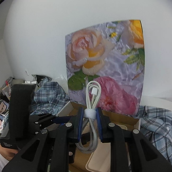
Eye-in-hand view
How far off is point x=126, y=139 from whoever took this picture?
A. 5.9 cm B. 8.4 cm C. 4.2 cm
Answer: A
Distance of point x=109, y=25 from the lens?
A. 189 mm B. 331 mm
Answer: A
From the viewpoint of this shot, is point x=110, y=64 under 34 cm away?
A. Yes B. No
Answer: A
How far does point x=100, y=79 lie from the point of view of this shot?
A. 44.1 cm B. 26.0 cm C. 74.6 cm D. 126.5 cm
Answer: B
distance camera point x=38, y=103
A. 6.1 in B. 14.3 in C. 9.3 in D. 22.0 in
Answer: B
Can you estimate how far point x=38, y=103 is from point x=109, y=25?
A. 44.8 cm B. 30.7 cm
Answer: A
